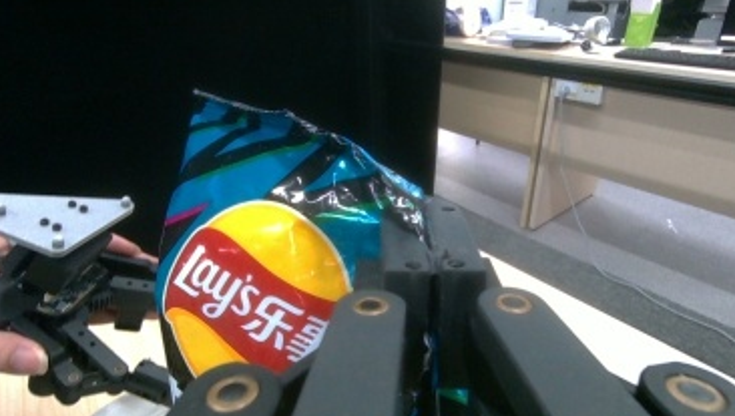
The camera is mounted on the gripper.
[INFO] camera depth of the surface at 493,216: 2.0 m
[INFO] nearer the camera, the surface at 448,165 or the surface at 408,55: the surface at 408,55
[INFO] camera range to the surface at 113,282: 0.3 m
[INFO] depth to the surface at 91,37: 1.0 m
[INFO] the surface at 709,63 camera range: 1.2 m
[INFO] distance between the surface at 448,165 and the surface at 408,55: 1.1 m
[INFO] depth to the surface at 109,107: 1.1 m
